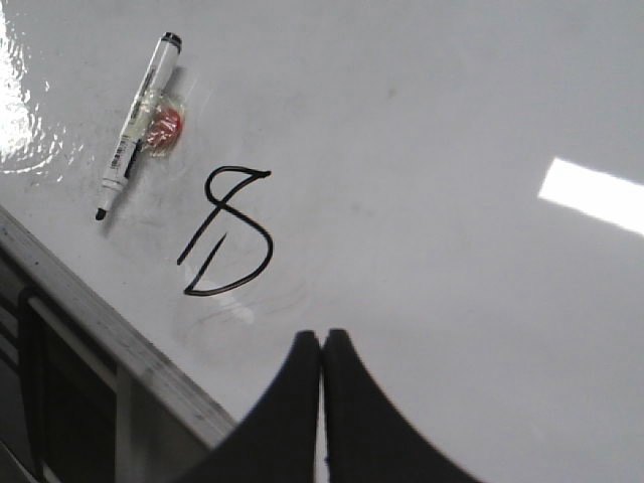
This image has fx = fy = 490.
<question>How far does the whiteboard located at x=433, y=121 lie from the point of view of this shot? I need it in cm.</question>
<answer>around 28 cm</answer>
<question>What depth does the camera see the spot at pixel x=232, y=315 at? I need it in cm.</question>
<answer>around 28 cm</answer>
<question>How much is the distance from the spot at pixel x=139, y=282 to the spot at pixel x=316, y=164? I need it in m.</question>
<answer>around 0.13 m</answer>
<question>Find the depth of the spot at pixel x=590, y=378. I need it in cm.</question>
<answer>around 21 cm</answer>
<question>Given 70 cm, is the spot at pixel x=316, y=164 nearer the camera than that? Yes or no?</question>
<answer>yes</answer>
